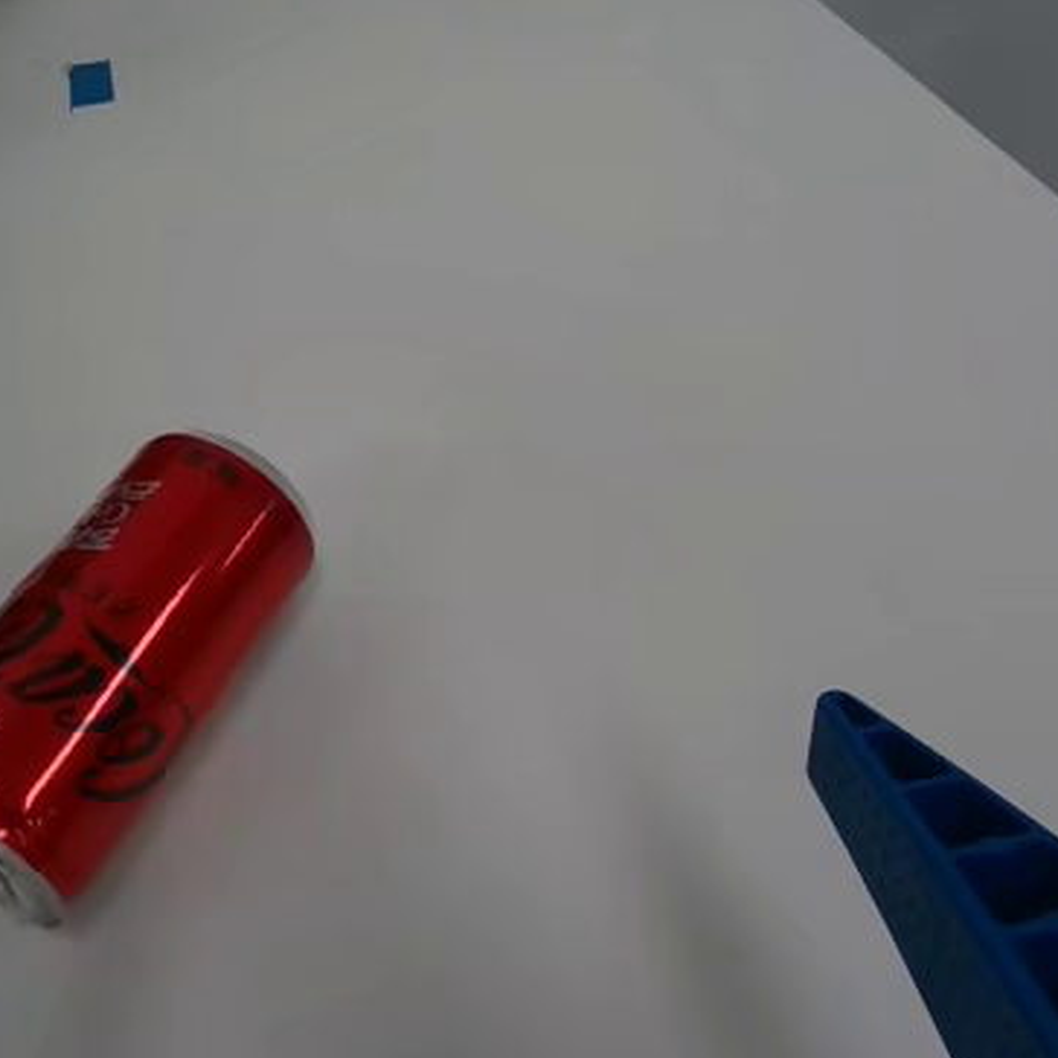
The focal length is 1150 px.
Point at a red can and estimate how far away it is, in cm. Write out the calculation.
Pixel: (94, 675)
Edge pixels: (20, 588), (189, 735)
Size in pixels = √((189 - 20)² + (735 - 588)²) = 224 px
Real size ≈ 4.8 cm
Distance = focal length × real size / size in pixels = 1150 × 4.8 / 224 = 24.6 cm
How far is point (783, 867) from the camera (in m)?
0.25
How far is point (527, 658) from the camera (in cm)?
28.6
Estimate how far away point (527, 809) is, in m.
0.26
